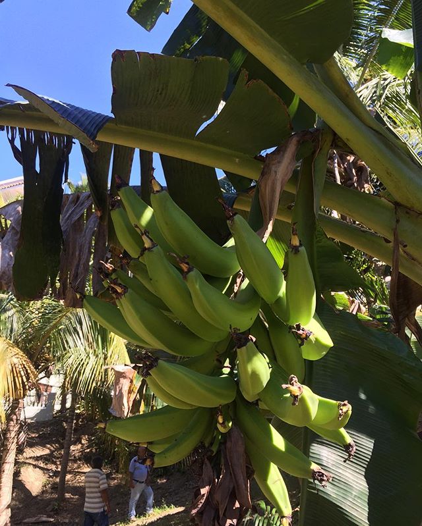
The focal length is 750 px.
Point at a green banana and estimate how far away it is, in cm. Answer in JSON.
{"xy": [176, 291], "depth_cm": 135.6}
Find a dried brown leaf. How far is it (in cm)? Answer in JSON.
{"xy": [277, 180], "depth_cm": 143.2}
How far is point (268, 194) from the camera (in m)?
1.423
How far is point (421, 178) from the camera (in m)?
1.487
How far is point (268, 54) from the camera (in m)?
1.479
